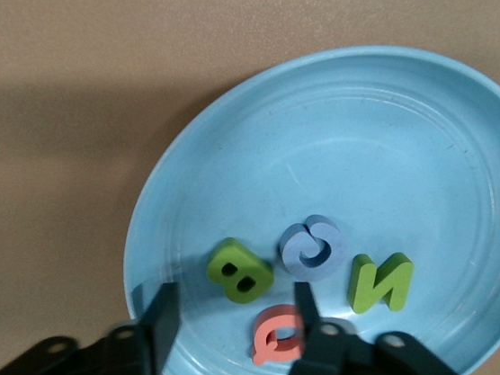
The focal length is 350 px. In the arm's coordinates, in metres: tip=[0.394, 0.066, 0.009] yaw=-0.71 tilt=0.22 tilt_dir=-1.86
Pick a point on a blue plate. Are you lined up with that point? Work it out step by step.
Blue plate: at (436, 137)
Spot straight below the gripper: (235, 298)
Error right in the picture ~ 0.096 m
Error up in the picture ~ 0.072 m
Picture right, in the arm's axes = (cos(yaw), sin(yaw)) = (cos(-0.71), sin(-0.71)) = (0.758, -0.652)
Picture up, in the arm's axes = (-sin(yaw), cos(yaw)) = (0.652, 0.758)
Move = error right * picture right + error up * picture up = 0.096 * (0.758, -0.652) + 0.072 * (0.652, 0.758) = (0.120, -0.008) m
New position = tip + move = (0.394, 0.066) + (0.120, -0.008) = (0.514, 0.058) m
Distance to move = sqrt(0.120**2 + (-0.008)**2) = 0.120 m
Lined up (within 0.02 m)? 0.120 >= 0.02, so no
